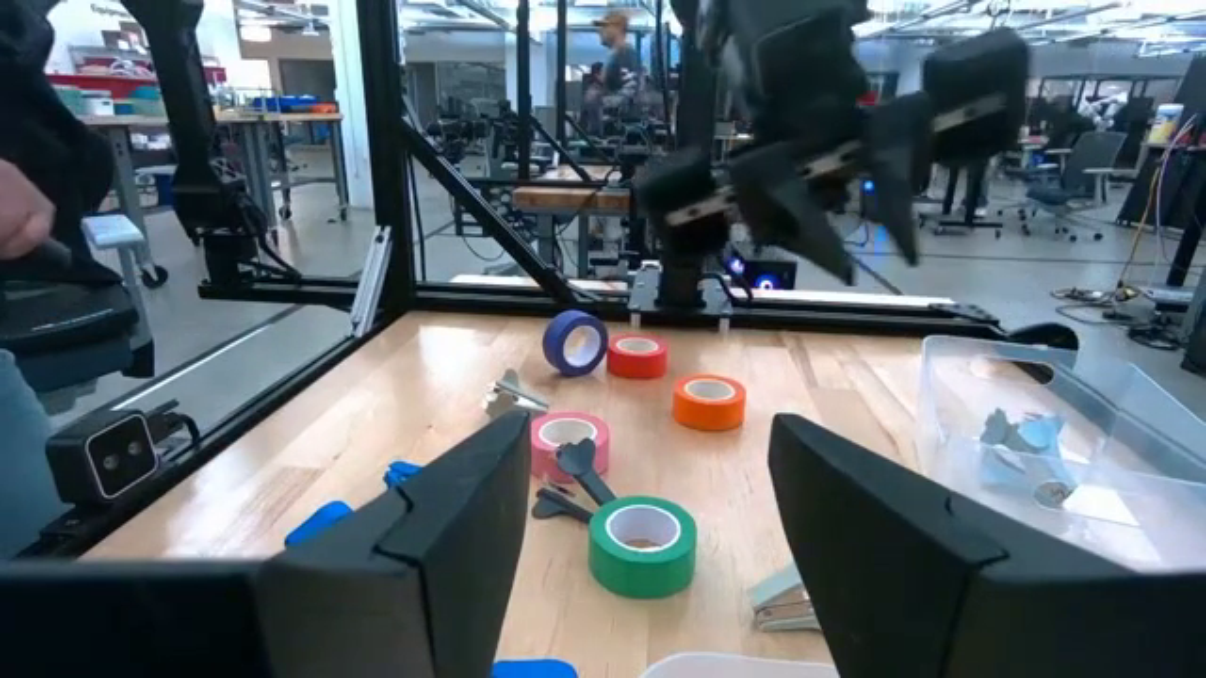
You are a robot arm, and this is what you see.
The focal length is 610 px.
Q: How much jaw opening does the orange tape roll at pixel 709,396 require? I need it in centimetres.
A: Around 5.9 centimetres, I'd say.
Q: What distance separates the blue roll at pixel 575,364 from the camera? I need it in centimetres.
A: Close to 59.6 centimetres.
